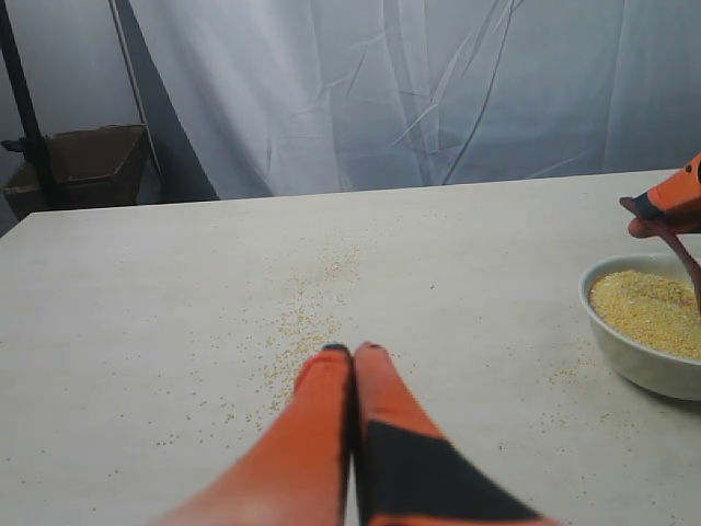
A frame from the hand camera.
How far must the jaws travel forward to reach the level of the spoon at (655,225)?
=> 26.4 cm
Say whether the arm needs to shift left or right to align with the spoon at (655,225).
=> Right
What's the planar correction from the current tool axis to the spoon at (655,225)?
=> 21.6 cm right, 5.4 cm down
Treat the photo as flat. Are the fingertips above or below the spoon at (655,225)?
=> Below
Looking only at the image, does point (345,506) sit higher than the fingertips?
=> No
